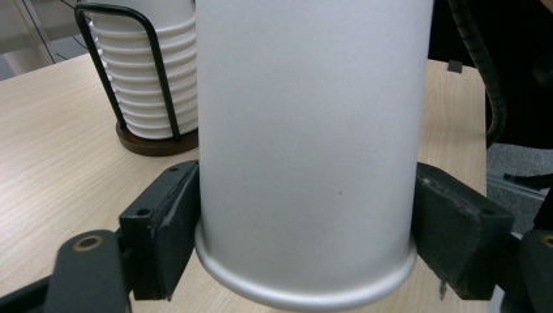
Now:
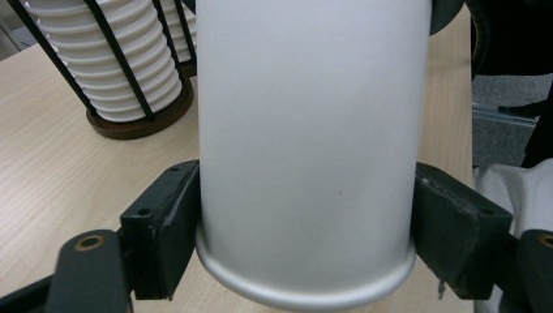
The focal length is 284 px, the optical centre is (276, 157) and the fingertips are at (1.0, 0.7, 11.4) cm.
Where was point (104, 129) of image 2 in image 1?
[131, 143]
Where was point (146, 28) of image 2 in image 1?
[191, 57]
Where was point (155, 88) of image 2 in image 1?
[188, 111]
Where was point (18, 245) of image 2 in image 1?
[30, 245]
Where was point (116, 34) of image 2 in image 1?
[164, 59]
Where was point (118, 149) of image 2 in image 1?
[140, 163]
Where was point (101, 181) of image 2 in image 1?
[120, 193]
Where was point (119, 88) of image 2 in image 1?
[154, 107]
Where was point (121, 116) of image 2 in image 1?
[150, 133]
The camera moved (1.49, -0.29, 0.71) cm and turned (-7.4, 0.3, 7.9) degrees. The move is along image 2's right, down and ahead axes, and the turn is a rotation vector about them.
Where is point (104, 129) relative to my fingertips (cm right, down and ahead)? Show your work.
In image 1: (131, 143)
Lens distortion: small
With the camera's turn undone = (131, 143) rotated by (7.4, -0.3, -7.9) degrees = (125, 126)
Disparity in x = 125 - 104 = 21 px
Pixels from centre = 125 - 276 = -151 px
Depth = (focal length × move right - pixels from centre × move ahead) / disparity = (284 × 1.49 - (-151) × 0.71) / 21 = (423.16 - (-107.21)) / 21 = 530.37 / 21 = 25.3 cm
Right of the camera ≈ -15.5 cm
Down from the camera ≈ -2.4 cm
Offset = (right, down, depth) - fingertips = (-15.5, -2.4, 25.3) - (1.0, 0.7, 11.4) = (-16.5, -3.1, 13.9) cm
Between the fingers? no
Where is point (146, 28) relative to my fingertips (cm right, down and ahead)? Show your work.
In image 1: (191, 57)
Lens distortion: small
With the camera's turn undone = (191, 57) rotated by (7.4, -0.3, -7.9) degrees = (168, 27)
Disparity in x = 168 - 146 = 22 px
Pixels from centre = 168 - 276 = -108 px
Depth = (focal length × move right - pixels from centre × move ahead) / disparity = (284 × 1.49 - (-108) × 0.71) / 22 = (423.16 - (-76.68)) / 22 = 499.84 / 22 = 22.7 cm
Right of the camera = (x - centre x) × depth / focal length = (146 - 276) × 22.7 / 284 = -10.4 cm
Down from the camera = (y - centre y) × depth / focal length = (28 - 157) × 22.7 / 284 = -10.3 cm
Offset = (right, down, depth) - fingertips = (-10.4, -10.3, 22.7) - (1.0, 0.7, 11.4) = (-11.4, -11.0, 11.3) cm
Between the fingers? no
